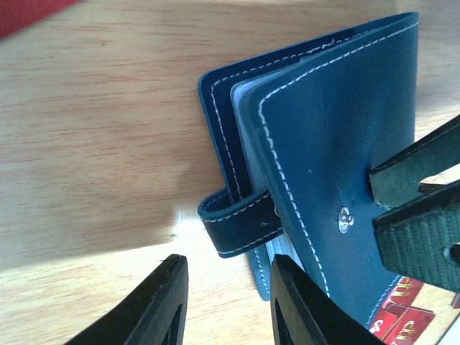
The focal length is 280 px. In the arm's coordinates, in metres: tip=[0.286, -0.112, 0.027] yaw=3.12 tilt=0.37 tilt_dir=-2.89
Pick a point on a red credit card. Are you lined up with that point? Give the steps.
Red credit card: pixel (18, 14)
Going straight down, the gripper lands at: (212, 238)
Gap right in the picture ≈ -0.050 m
Gap up in the picture ≈ 0.077 m
Picture right, in the arm's axes = (cos(yaw), sin(yaw)) = (cos(3.12), sin(3.12)) = (-1.000, 0.022)
Picture up, in the arm's axes = (-sin(yaw), cos(yaw)) = (-0.022, -1.000)
Move = gap right × picture right + gap up × picture up = -0.050 × (-1.000, 0.022) + 0.077 × (-0.022, -1.000) = (0.048, -0.078) m
New position = tip + move = (0.286, -0.112) + (0.048, -0.078) = (0.334, -0.190) m
Length of the move = √(0.048² + (-0.078)²) = 0.092 m
Lined up (within 0.02 m)? 0.092 ≥ 0.02, so no
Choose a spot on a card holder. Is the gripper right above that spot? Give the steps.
Card holder: pixel (328, 114)
Going straight down, the gripper lands at: (212, 238)
Gap right in the picture ≈ 0.026 m
Gap up in the picture ≈ 0.052 m
Picture right, in the arm's axes = (cos(yaw), sin(yaw)) = (cos(3.12), sin(3.12)) = (-1.000, 0.022)
Picture up, in the arm's axes = (-sin(yaw), cos(yaw)) = (-0.022, -1.000)
Move = gap right × picture right + gap up × picture up = 0.026 × (-1.000, 0.022) + 0.052 × (-0.022, -1.000) = (-0.027, -0.051) m
New position = tip + move = (0.286, -0.112) + (-0.027, -0.051) = (0.259, -0.163) m
Length of the move = √((-0.027)² + (-0.051)²) = 0.058 m
Lined up (within 0.02 m)? 0.058 ≥ 0.02, so no
